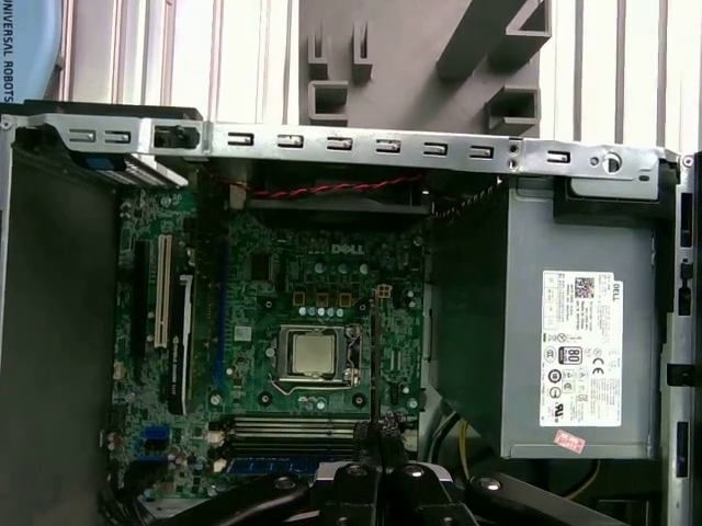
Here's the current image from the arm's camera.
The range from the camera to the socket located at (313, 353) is 34 cm.
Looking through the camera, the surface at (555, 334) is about 22 cm away.
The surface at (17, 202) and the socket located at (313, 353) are 21 cm apart.
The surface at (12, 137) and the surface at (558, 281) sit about 26 cm from each other.
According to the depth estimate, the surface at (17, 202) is 21 cm from the camera.
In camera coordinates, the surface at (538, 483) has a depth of 36 cm.
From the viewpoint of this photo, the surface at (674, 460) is 21 cm away.
